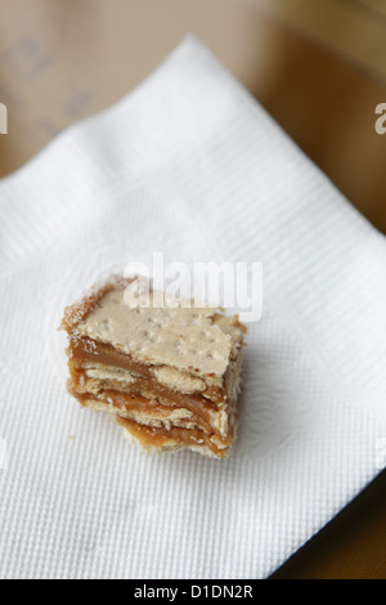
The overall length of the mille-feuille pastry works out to 50 millimetres.
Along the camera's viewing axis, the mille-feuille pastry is 267 millimetres out.
